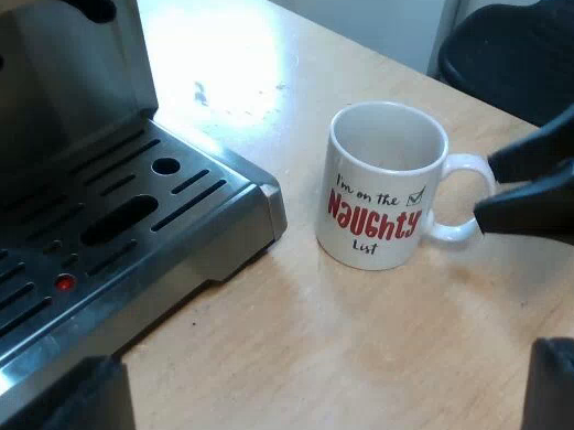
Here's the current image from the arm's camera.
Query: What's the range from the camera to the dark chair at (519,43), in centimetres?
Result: Estimated at 113.4 centimetres.
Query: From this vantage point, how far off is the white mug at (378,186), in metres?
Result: Close to 0.419 metres.
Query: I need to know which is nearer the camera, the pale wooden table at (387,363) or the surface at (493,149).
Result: The pale wooden table at (387,363) is nearer the lens.
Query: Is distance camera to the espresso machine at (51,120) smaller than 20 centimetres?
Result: Nope
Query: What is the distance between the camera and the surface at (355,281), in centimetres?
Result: Estimated at 47.7 centimetres.
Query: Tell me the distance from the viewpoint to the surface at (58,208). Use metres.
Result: Maybe 0.424 metres.
